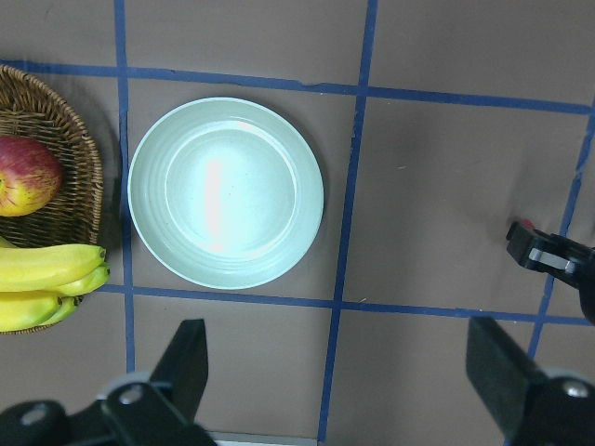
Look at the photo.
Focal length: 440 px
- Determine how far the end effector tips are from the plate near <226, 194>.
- The gap from the gripper tips to the plate near <226, 194> is around 12.5 inches.
